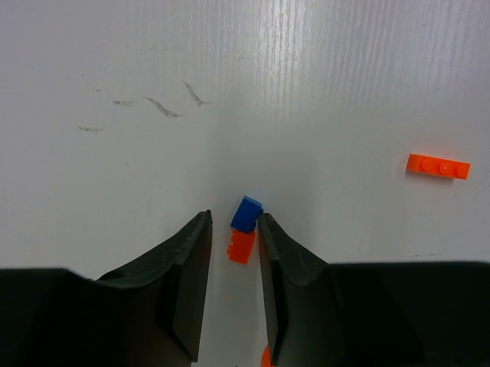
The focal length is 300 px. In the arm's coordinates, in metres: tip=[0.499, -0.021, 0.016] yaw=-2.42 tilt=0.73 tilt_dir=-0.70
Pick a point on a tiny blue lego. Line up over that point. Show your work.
Tiny blue lego: at (249, 210)
Spot straight below the gripper: (234, 220)
Gap right in the image ≈ 0.007 m
Gap up in the image ≈ 0.005 m
Image right, in the arm's axes = (cos(yaw), sin(yaw)) = (cos(-2.42), sin(-2.42)) = (-0.751, -0.661)
Image up, in the arm's axes = (-sin(yaw), cos(yaw)) = (0.661, -0.751)
Move = gap right * image right + gap up * image up = 0.007 * (-0.751, -0.661) + 0.005 * (0.661, -0.751) = (-0.002, -0.008) m
Target = tip + move = (0.499, -0.021) + (-0.002, -0.008) = (0.497, -0.029) m
Distance to move = sqrt((-0.002)^2 + (-0.008)^2) = 0.008 m
Lined up before moving (within 0.02 m)? 0.008 < 0.02, so yes
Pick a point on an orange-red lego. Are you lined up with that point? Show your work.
Orange-red lego: at (446, 168)
Spot straight below the gripper: (234, 220)
Gap right in the image ≈ 0.098 m
Gap up in the image ≈ 0.027 m
Image right, in the arm's axes = (cos(yaw), sin(yaw)) = (cos(-2.42), sin(-2.42)) = (-0.751, -0.661)
Image up, in the arm's axes = (-sin(yaw), cos(yaw)) = (0.661, -0.751)
Move = gap right * image right + gap up * image up = 0.098 * (-0.751, -0.661) + 0.027 * (0.661, -0.751) = (-0.056, -0.085) m
Target = tip + move = (0.499, -0.021) + (-0.056, -0.085) = (0.443, -0.106) m
Distance to move = sqrt((-0.056)^2 + (-0.085)^2) = 0.102 m
Lined up (within 0.02 m)? 0.102 >= 0.02, so no
